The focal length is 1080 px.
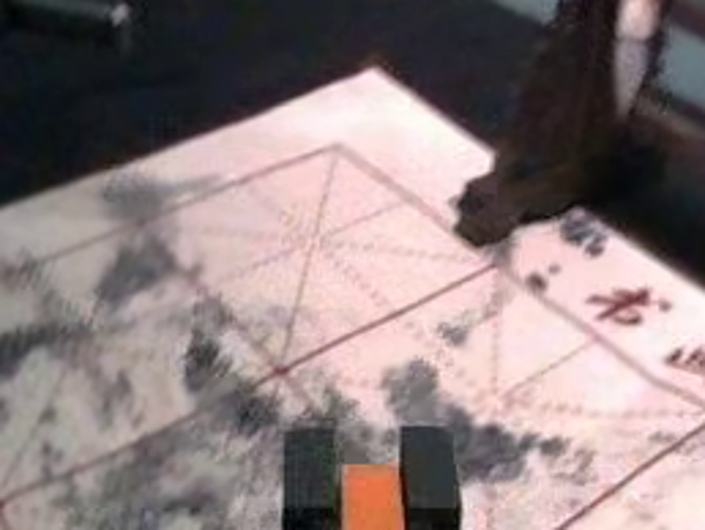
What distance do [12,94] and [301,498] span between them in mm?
390

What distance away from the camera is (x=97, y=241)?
0.414 metres

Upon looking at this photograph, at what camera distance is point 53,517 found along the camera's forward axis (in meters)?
0.314

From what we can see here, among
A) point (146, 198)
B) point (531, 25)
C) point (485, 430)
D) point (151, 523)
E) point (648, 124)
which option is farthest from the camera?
point (531, 25)

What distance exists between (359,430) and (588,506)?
2.81 inches

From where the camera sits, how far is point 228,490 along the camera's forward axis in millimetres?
325

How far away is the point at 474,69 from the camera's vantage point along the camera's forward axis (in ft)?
1.714

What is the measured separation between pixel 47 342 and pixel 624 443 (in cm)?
19.1

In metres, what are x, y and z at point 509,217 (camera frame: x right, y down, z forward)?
(0.060, -0.019, 0.415)

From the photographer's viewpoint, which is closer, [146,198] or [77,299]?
[77,299]

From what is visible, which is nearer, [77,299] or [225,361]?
[225,361]

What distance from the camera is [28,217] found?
0.422 meters

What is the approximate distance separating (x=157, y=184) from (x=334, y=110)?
0.094m

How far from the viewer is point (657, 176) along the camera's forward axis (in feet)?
1.479

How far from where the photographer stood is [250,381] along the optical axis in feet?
1.177

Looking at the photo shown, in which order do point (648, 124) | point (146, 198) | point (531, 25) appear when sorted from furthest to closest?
point (531, 25), point (146, 198), point (648, 124)

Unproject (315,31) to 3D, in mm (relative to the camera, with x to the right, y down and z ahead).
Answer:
(-19, -122, 551)

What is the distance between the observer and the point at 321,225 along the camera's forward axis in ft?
1.391

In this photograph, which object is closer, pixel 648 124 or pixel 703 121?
pixel 648 124

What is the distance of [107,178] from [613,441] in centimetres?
22.7

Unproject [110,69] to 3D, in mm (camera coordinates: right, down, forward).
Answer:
(-118, -95, 514)

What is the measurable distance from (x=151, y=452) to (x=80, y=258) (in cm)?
10.0

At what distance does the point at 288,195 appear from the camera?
43.8 centimetres
